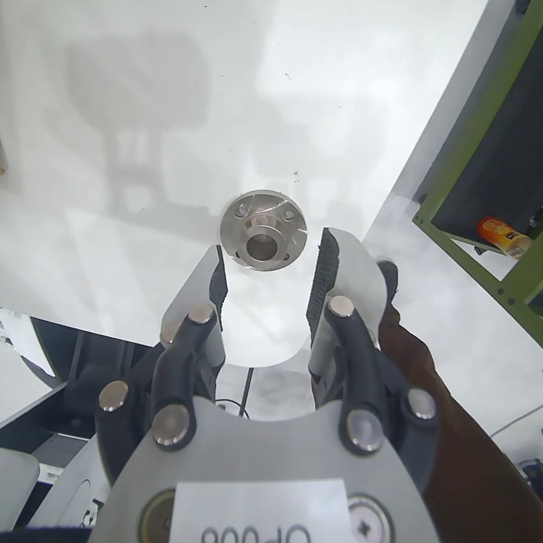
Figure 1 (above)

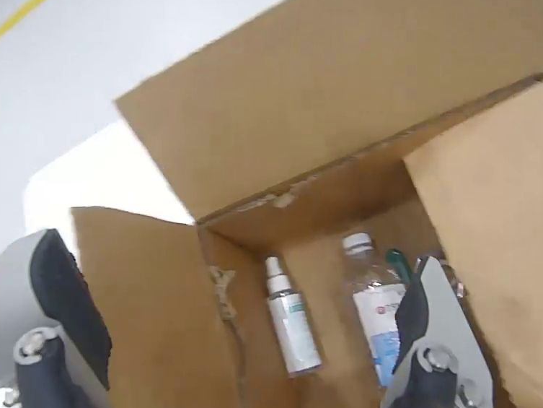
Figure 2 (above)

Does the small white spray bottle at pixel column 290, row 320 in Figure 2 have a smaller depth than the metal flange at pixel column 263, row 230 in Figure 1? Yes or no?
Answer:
no
